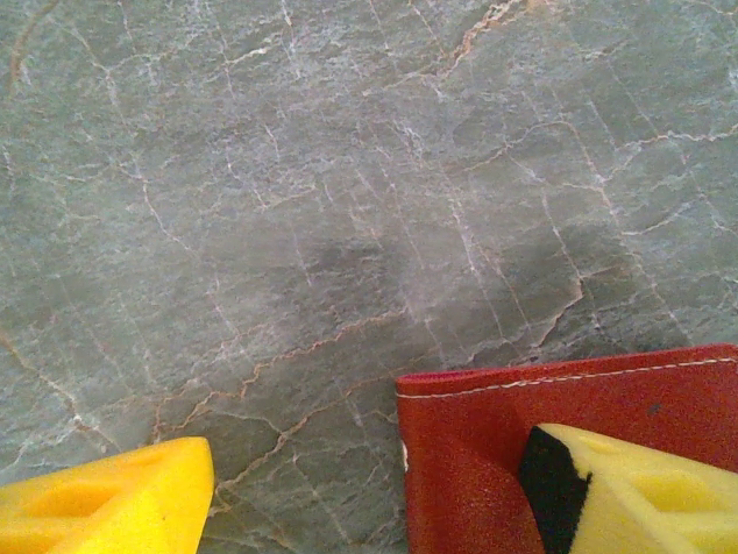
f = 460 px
Q: Please verify whether the lens is less than 20 cm from the card holder @ (498, 417). True or false?
A: true
Q: Estimate the distance from the camera to the surface at (279, 241).
A: approximately 10.3 cm
Q: I need the actual distance from the surface at (34, 367) to the card holder @ (498, 417), not the on-screen one.
A: approximately 10.0 cm
Q: Range to the surface at (375, 108)?
A: approximately 10.6 cm
